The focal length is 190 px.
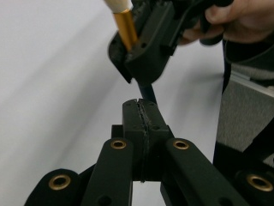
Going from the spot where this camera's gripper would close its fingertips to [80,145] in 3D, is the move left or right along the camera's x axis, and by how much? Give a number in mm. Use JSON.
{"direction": "left", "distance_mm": 69}

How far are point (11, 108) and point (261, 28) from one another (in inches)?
11.54

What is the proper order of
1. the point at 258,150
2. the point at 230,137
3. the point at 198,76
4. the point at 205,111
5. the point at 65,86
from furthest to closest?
1. the point at 230,137
2. the point at 258,150
3. the point at 198,76
4. the point at 205,111
5. the point at 65,86

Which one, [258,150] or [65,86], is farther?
[258,150]

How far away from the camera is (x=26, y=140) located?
213 mm

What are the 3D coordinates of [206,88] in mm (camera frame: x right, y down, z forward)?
(116, -24, 321)

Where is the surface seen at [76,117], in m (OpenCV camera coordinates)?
(-0.081, 0.019, 0.243)

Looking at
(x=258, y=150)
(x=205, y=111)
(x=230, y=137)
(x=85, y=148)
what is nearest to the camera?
(x=85, y=148)

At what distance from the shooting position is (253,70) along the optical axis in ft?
4.558

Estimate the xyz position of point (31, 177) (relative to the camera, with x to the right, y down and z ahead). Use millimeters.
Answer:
(-116, 81, 193)

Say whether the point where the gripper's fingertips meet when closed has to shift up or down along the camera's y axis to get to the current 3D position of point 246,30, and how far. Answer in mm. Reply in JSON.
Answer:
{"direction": "up", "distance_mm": 76}

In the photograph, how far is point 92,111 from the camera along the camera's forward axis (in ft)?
0.829

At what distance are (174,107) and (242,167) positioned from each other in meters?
0.212

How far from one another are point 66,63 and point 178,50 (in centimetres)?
20.8

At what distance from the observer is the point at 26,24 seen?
330 millimetres

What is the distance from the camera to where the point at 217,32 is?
0.177 metres

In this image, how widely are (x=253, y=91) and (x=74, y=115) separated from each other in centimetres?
134.1

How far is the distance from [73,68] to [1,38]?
143 millimetres

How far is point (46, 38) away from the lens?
0.318 m

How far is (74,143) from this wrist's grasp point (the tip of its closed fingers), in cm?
14.0

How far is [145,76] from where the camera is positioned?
10.3 centimetres

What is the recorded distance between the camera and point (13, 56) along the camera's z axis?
0.922 ft

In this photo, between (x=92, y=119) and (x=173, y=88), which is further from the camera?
(x=173, y=88)

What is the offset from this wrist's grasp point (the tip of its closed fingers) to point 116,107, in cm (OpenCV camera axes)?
(-2.9, -0.1, 15.1)

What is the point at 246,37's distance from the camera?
7.51 inches

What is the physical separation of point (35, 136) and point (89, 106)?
7.9cm

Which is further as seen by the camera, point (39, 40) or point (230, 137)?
point (230, 137)
